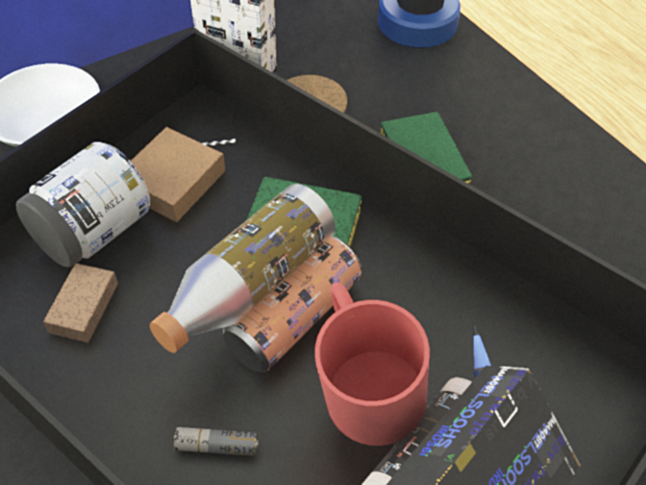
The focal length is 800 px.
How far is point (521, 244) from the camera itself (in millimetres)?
734

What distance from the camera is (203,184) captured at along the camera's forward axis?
0.810 metres

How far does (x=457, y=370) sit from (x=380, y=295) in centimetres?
9.9

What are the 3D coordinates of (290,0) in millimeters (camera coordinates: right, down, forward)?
(-42, -313, 1033)

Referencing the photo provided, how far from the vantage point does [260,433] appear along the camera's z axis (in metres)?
0.658

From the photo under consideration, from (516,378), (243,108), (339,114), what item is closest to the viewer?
(516,378)

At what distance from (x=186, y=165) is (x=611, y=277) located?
41.5 centimetres

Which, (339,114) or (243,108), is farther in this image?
(243,108)

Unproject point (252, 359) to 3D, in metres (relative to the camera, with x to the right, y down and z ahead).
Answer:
(-0.059, 0.098, 0.671)

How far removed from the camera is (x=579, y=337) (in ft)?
2.370

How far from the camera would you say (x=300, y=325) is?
2.233 feet

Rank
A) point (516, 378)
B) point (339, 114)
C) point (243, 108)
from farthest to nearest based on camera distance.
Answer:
1. point (243, 108)
2. point (339, 114)
3. point (516, 378)

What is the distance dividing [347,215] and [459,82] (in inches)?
10.47

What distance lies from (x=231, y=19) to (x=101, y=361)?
394 mm

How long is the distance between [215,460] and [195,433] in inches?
1.11

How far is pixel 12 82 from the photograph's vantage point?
2.920ft

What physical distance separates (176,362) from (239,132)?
11.47 inches

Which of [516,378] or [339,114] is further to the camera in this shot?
[339,114]

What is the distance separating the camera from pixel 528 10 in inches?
85.93

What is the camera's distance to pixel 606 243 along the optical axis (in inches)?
31.21

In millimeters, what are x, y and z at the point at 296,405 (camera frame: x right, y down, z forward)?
(-22, 137, 674)

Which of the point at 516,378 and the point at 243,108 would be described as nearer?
the point at 516,378

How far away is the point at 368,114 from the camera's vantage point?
90.2 cm
